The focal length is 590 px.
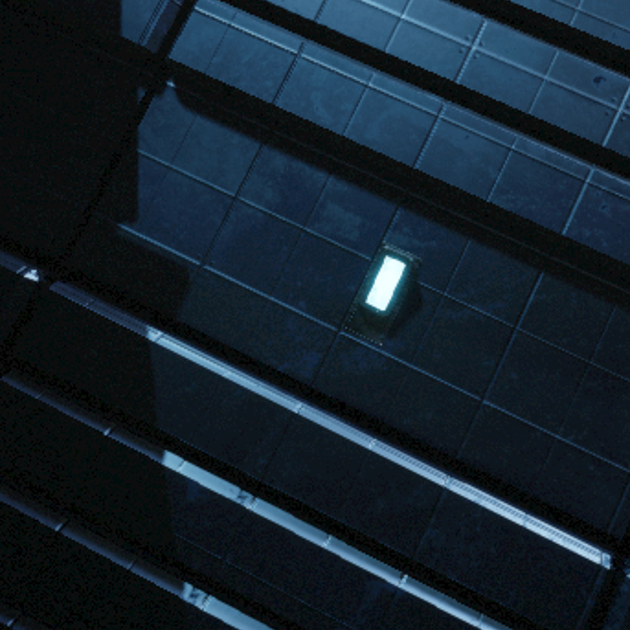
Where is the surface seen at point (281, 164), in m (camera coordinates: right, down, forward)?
(-0.29, -1.50, 5.88)

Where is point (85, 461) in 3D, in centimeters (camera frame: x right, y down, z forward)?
(-203, 132, 595)

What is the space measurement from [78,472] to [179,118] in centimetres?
351

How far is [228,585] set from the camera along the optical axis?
5.61 m

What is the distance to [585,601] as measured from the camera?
193 inches

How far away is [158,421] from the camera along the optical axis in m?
5.81

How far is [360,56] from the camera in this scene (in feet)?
18.5

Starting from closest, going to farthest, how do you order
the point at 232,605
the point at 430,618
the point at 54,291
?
the point at 430,618 < the point at 232,605 < the point at 54,291

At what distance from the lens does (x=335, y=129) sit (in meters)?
5.55

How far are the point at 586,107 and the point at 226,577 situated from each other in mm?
5393

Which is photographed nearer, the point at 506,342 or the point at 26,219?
the point at 506,342

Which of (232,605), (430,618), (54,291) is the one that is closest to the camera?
(430,618)

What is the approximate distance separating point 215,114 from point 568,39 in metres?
3.55

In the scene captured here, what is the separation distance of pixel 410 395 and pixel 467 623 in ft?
6.56

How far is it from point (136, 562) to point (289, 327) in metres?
2.50

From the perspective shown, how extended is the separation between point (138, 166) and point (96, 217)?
0.66 metres

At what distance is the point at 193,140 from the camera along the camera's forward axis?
20.0 feet

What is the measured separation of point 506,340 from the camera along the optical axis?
5331mm

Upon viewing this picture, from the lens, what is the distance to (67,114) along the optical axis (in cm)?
639

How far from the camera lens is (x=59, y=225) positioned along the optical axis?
20.8ft

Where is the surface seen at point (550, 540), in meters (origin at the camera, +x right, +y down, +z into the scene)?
(2.06, 1.97, 4.99)

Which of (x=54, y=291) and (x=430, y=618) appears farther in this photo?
(x=54, y=291)

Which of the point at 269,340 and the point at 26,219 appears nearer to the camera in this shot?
the point at 269,340
